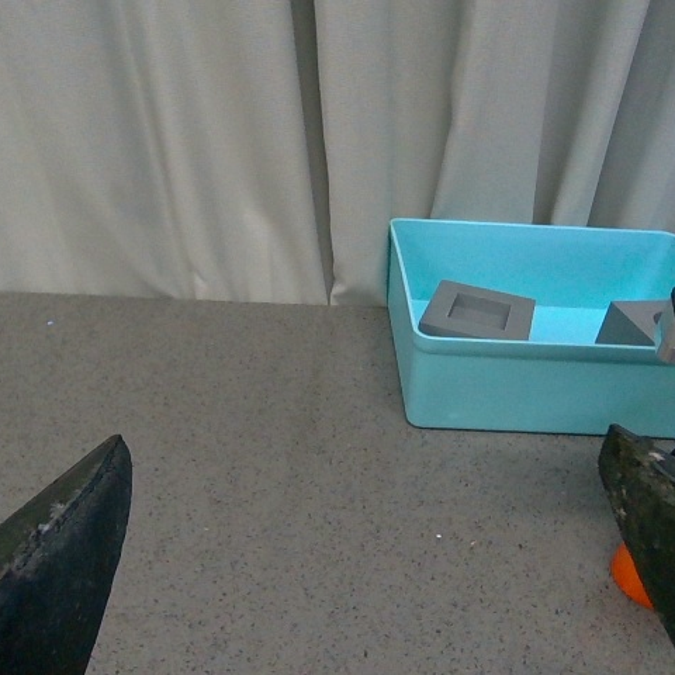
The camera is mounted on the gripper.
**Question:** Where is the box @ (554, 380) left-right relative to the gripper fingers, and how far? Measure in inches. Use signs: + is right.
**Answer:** +7.4

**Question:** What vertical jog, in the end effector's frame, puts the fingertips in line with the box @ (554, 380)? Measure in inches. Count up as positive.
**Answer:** -7.1

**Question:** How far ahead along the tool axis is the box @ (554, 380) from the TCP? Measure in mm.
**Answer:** 293

